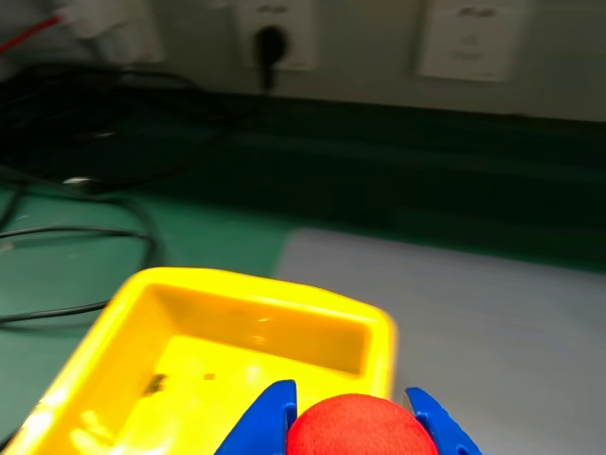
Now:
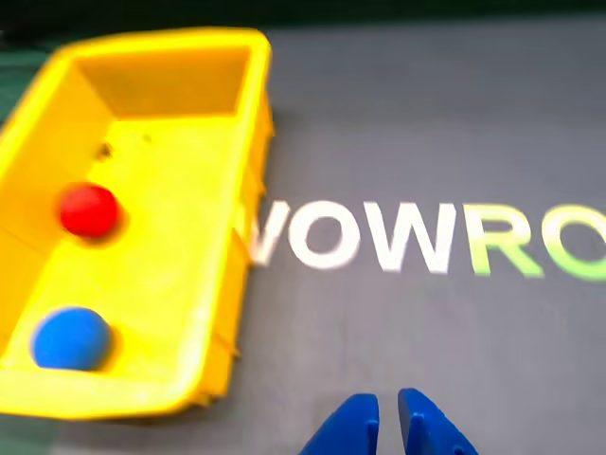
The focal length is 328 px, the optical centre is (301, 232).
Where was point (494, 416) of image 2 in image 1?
out of view
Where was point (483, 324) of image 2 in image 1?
out of view
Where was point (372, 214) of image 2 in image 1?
out of view
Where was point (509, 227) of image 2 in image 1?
out of view
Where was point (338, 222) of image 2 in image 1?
out of view
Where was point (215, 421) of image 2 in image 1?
out of view
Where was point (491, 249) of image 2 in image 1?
out of view
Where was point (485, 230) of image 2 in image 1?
out of view
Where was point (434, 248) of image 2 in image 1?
out of view
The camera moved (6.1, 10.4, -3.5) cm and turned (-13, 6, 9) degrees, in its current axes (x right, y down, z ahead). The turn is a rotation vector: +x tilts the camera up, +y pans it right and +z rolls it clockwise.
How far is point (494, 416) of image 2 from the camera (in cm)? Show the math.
Same point in image 1: out of view, so can't triangulate
Depth by eye ≈ 16.6 cm
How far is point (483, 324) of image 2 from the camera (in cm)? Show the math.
Same point in image 1: out of view, so can't triangulate
Depth by eye ≈ 18.9 cm
